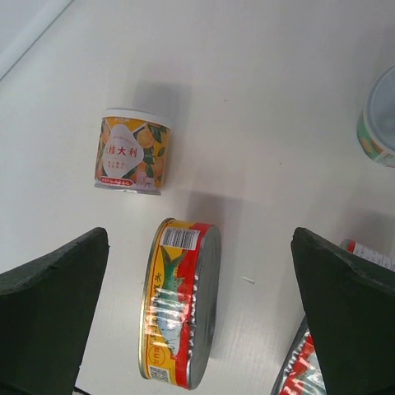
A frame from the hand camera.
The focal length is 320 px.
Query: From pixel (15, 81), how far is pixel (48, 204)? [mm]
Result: 170 millimetres
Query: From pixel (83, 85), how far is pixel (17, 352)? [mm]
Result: 358 millimetres
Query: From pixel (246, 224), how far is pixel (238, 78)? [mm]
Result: 143 millimetres
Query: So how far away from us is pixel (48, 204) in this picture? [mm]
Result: 391 millimetres
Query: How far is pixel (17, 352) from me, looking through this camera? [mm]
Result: 79 millimetres
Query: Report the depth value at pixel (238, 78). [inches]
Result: 12.4 inches
